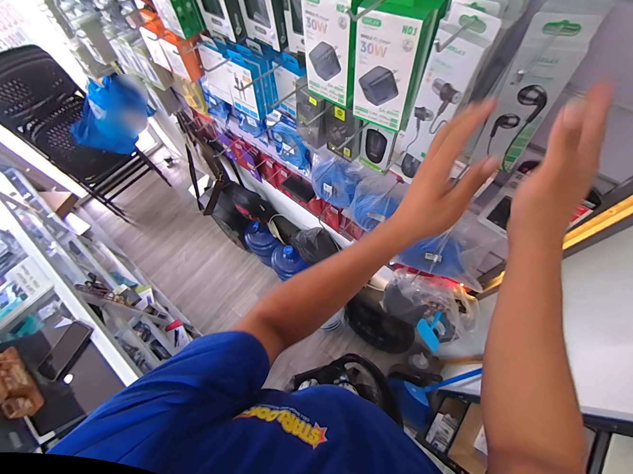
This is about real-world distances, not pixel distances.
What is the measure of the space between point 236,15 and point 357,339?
5.549 feet

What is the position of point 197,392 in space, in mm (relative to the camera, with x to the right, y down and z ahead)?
(-104, 136, 239)

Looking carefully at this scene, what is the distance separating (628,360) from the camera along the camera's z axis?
0.587 m

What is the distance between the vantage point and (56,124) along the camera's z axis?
169.2cm

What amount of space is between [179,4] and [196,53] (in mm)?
118

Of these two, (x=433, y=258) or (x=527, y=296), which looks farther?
(x=433, y=258)

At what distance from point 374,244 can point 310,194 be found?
2.422ft

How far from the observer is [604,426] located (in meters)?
0.596

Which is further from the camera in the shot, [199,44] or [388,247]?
[199,44]

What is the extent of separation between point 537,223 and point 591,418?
682mm

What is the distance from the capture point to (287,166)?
109.3cm

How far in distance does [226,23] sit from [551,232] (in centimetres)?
70.2

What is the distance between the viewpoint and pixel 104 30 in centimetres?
111.5

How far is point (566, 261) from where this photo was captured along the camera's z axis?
73.6cm

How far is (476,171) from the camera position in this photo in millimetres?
302

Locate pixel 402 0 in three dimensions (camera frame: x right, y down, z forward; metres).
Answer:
(0.104, -0.287, 0.332)

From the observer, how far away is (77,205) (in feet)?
7.084

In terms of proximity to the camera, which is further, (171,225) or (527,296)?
(171,225)

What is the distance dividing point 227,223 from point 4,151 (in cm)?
142.3

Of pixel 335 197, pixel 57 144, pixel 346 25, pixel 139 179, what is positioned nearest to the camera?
pixel 346 25

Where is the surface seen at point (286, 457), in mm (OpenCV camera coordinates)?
(-24, 174, 216)

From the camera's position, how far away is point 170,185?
7.685 feet

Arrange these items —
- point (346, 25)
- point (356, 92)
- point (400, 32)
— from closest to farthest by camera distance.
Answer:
point (400, 32) → point (346, 25) → point (356, 92)
